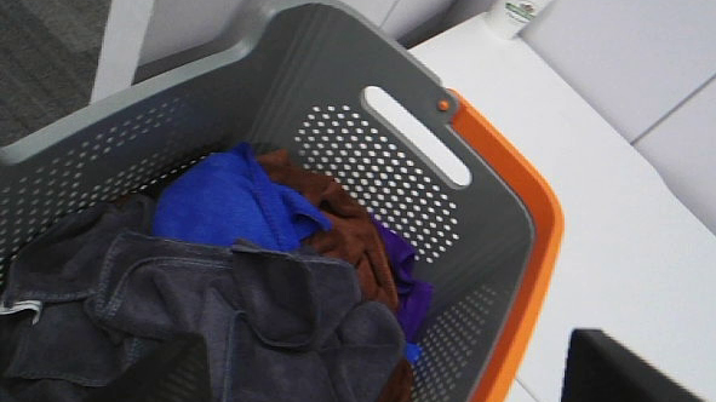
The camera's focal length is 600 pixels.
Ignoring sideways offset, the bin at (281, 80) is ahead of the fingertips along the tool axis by 0.406 m.
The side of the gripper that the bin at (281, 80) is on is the left.
